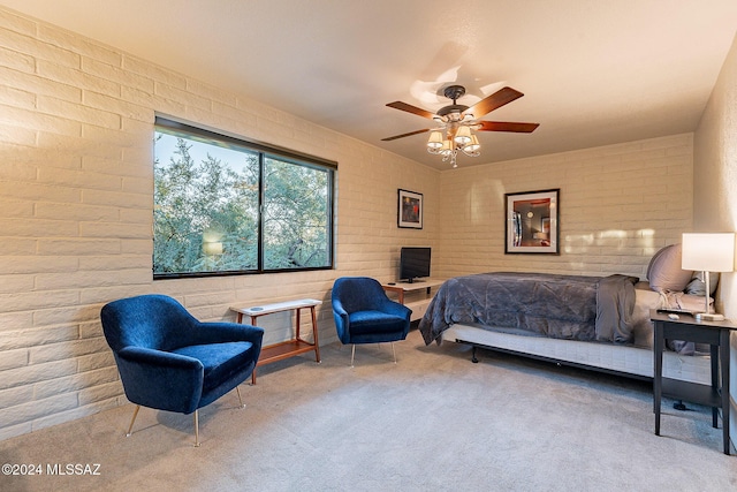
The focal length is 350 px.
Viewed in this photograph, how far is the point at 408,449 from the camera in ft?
6.64

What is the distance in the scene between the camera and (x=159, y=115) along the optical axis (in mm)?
2799

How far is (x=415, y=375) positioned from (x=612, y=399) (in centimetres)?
154

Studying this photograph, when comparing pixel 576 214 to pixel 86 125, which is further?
pixel 576 214

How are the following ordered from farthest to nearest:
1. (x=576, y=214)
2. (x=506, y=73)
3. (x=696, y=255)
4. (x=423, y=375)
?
(x=576, y=214) > (x=423, y=375) > (x=506, y=73) > (x=696, y=255)

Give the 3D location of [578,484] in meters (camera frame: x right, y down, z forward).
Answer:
(1.04, 1.18, 1.74)

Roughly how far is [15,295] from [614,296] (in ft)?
13.8

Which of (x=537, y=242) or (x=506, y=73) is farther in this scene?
(x=537, y=242)

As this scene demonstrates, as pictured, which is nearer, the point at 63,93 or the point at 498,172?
the point at 63,93

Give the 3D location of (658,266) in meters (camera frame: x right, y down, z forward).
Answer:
(2.69, 0.19, 3.27)

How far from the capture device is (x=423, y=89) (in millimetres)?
2977

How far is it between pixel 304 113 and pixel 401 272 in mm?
2540

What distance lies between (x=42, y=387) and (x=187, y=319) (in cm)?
88

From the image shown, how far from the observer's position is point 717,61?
8.24 feet

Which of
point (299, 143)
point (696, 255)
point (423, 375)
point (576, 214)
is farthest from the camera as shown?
point (576, 214)

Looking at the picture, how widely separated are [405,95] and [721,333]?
2.74 meters

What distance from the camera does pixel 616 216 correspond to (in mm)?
4586

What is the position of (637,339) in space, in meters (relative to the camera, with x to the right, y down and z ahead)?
(2.13, 0.74, 2.78)

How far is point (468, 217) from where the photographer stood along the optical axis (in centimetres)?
588

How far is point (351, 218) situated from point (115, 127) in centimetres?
258

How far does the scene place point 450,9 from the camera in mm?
2014

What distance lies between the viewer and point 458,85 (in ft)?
9.47

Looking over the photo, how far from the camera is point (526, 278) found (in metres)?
3.73
